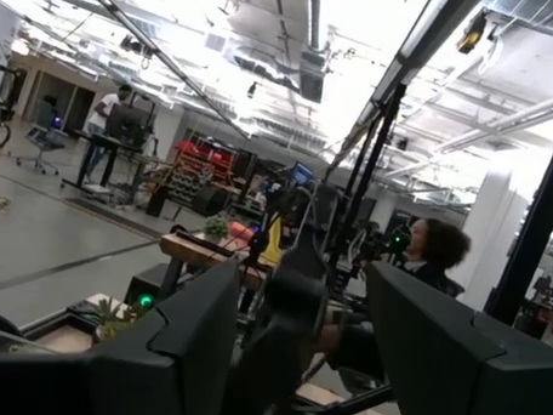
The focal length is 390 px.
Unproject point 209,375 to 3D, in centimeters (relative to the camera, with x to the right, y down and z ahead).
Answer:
(-1.3, 3.1, 7.3)

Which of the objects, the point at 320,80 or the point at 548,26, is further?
the point at 320,80

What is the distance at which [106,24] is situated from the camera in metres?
5.477

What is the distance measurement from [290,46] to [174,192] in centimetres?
260.0

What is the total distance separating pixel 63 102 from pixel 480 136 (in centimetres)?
567.0

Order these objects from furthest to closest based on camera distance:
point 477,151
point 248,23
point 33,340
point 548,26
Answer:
point 477,151, point 248,23, point 548,26, point 33,340

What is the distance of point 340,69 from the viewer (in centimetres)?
466.4

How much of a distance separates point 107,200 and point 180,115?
1.642 metres

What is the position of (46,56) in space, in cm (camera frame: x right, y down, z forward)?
(-325.7, -213.9, 551.9)

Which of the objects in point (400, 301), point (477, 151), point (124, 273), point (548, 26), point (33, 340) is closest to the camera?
point (400, 301)

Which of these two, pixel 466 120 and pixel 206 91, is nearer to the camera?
pixel 466 120

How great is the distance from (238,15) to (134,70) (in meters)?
2.100

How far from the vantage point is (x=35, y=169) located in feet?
18.665

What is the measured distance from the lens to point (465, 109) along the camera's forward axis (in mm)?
4755

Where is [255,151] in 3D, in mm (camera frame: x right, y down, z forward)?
(-317, -836, 5860)

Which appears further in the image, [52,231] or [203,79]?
[203,79]

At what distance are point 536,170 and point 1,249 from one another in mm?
5690

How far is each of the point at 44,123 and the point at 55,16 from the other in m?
1.445

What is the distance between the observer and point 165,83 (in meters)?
5.861

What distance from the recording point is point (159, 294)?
2.161 m

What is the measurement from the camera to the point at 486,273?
15.841ft

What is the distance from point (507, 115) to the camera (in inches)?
175.87

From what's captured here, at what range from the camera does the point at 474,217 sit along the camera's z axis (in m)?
5.043
